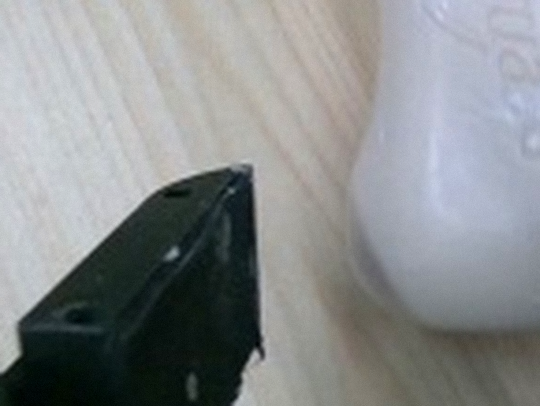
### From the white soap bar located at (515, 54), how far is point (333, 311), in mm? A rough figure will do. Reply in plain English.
Straight-line distance, the white soap bar located at (515, 54) to point (333, 311): 56 millimeters.

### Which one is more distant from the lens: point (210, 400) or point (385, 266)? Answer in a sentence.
Between point (210, 400) and point (385, 266), the more distant from the lens is point (385, 266).

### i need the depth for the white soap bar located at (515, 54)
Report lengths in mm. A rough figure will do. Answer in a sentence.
The white soap bar located at (515, 54) sits 112 millimeters from the camera.

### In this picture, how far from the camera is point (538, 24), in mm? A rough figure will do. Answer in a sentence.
Along the camera's viewing axis, point (538, 24) is 112 millimeters out.

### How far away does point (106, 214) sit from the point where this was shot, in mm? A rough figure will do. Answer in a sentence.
The camera sees point (106, 214) at a depth of 153 millimeters.

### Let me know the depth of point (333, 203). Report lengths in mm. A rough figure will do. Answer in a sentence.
The photo places point (333, 203) at a depth of 146 millimeters.

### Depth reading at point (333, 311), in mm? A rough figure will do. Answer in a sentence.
Point (333, 311) is at a depth of 143 millimeters.

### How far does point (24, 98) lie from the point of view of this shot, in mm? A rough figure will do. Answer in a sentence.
In this image, the depth of point (24, 98) is roughly 160 millimeters.

